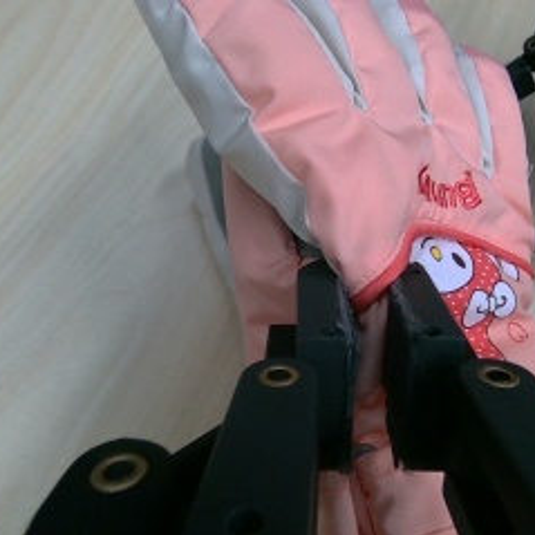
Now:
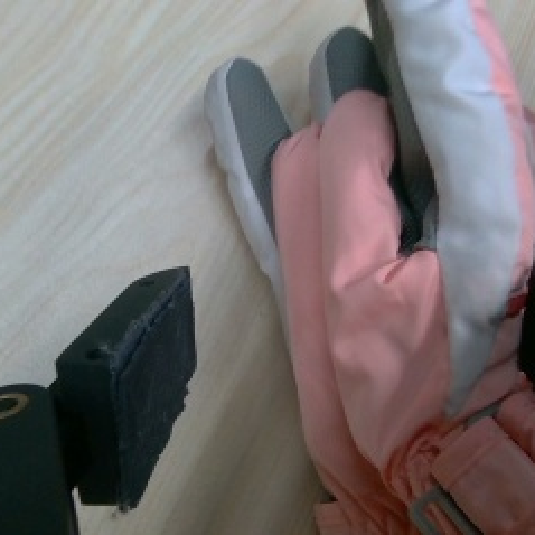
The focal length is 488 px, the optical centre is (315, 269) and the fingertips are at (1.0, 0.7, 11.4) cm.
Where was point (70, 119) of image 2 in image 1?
[82, 181]
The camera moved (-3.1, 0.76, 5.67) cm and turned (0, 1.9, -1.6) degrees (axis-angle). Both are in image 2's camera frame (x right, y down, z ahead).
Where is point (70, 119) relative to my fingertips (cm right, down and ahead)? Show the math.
In image 1: (82, 181)
Lens distortion: small
Without the rotation = (82, 181) rotated by (0, -1.9, 1.6) degrees = (64, 173)
Parallax in y = 173 - 119 = 54 px
Pixels from centre = 173 - 269 = -96 px
Depth = (focal length * move down - pixels from centre * move ahead) / parallax = (488 * 0.76 - (-96) * 5.67) / 54 = (370.88 - (-544.32)) / 54 = 915.2 / 54 = 16.9 cm
Right of the camera = (x - centre x) * depth / focal length = (70 - 315) * 16.9 / 488 = -8.5 cm
Down from the camera = (y - centre y) * depth / focal length = (119 - 269) * 16.9 / 488 = -5.2 cm
Offset = (right, down, depth) - fingertips = (-8.5, -5.2, 16.9) - (1.0, 0.7, 11.4) = (-9.5, -5.9, 5.5) cm
Is that point where the fingertips would close? no
